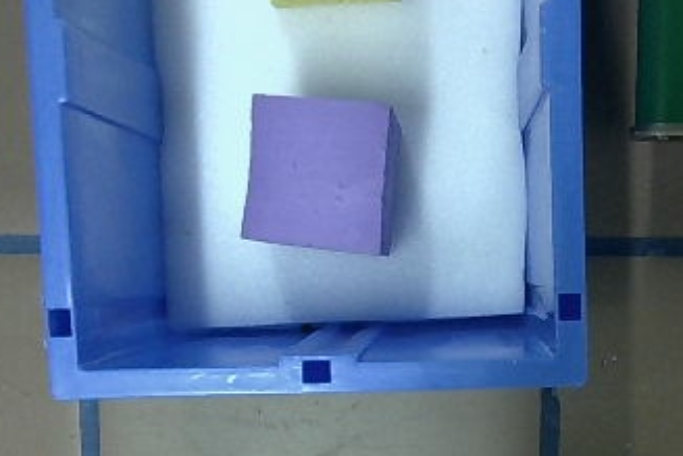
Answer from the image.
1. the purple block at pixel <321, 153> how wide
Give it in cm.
5.9 cm.
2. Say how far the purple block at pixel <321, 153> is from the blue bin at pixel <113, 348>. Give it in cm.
11.6 cm.
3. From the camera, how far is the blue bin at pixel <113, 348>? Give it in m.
0.392 m.
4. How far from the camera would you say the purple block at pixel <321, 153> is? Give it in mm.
394 mm.
